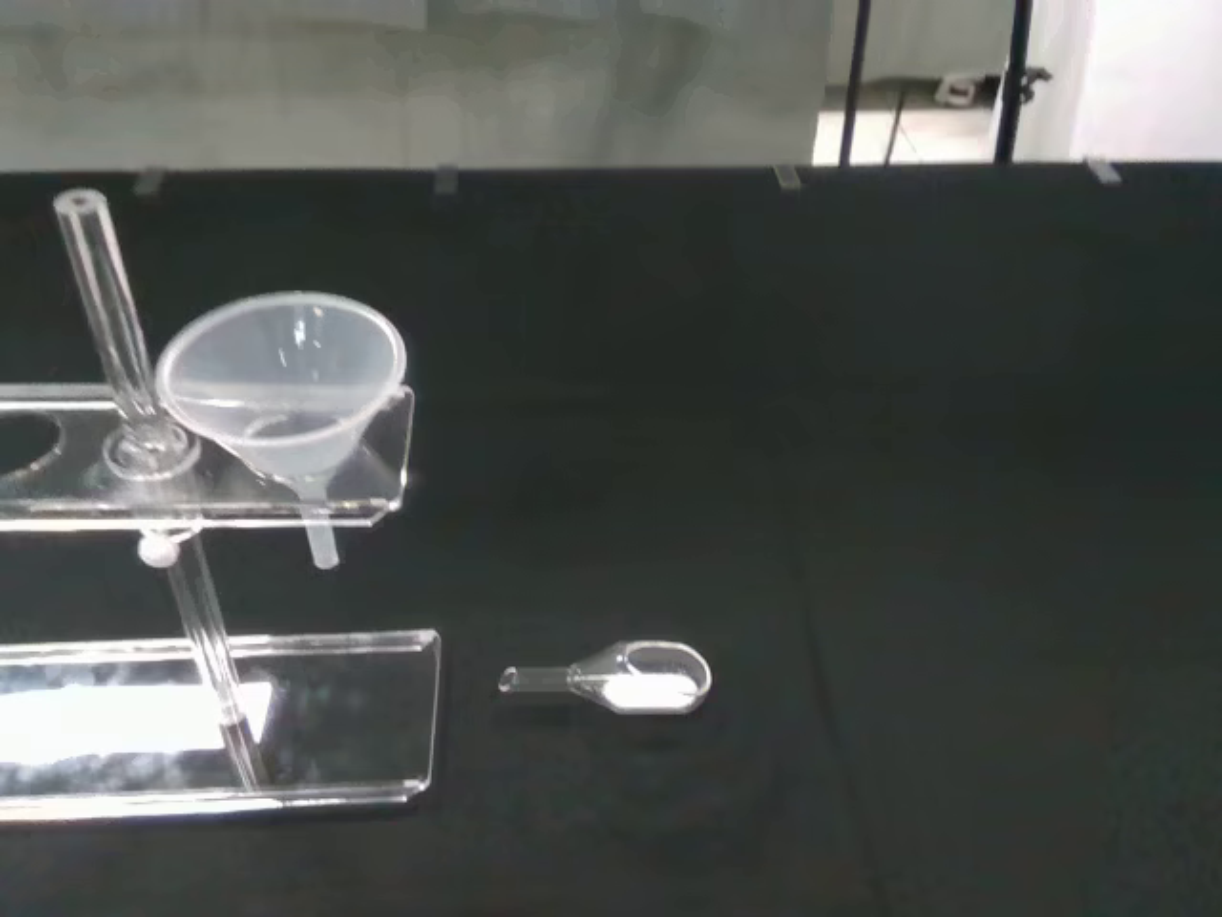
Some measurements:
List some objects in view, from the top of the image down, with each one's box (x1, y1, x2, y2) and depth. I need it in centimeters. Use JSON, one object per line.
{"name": "clear acrylic funnel stand", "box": [0, 189, 441, 821], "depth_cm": 47.3}
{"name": "clear plastic funnel", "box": [157, 292, 407, 569], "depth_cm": 47.9}
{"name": "clear plastic scoop", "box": [498, 640, 712, 714], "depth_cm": 59.0}

